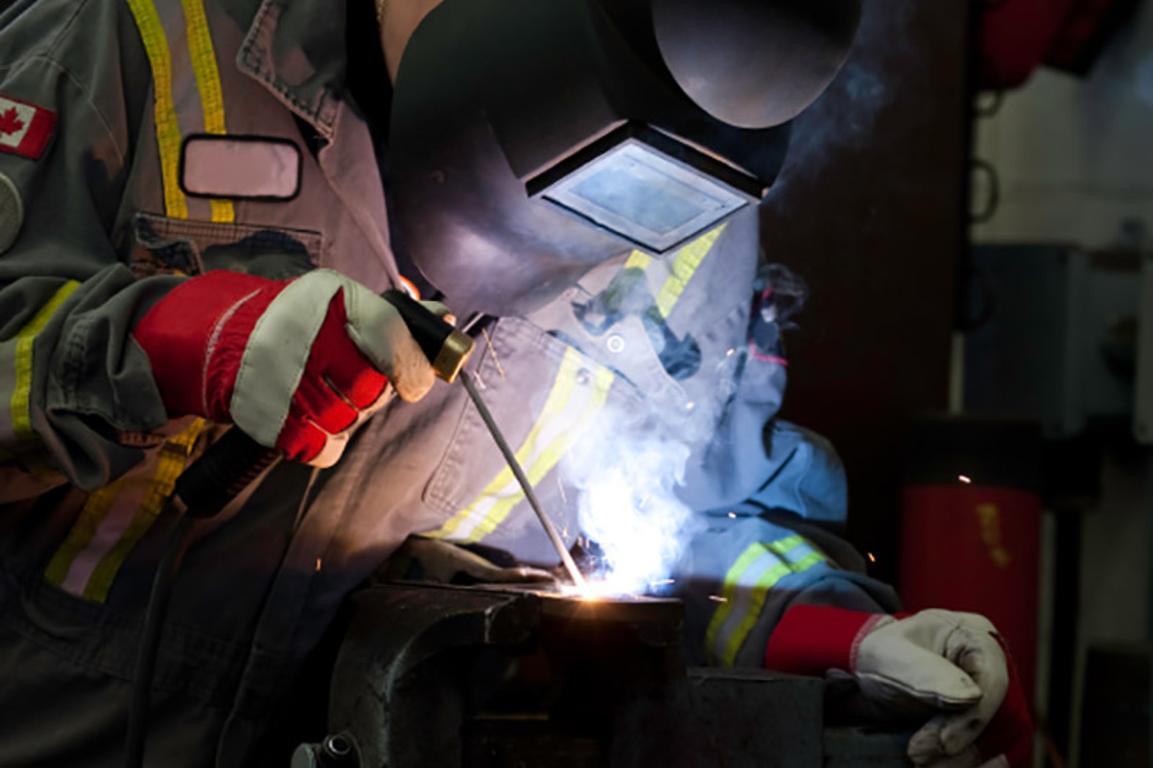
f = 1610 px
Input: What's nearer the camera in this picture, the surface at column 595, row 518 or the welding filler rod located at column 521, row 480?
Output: welding filler rod located at column 521, row 480
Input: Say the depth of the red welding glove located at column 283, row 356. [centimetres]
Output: 105.9
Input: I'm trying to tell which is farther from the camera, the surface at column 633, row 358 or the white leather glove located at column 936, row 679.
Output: surface at column 633, row 358
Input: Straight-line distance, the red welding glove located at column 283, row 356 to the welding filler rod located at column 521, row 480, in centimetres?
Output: 21.8
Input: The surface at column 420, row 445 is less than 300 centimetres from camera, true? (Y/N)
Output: Y
